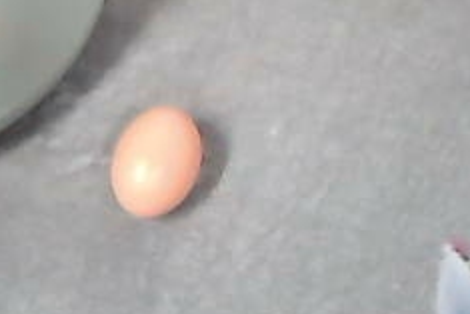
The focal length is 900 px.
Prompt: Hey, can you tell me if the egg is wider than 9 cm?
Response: nope

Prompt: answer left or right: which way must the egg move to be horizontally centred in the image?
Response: right

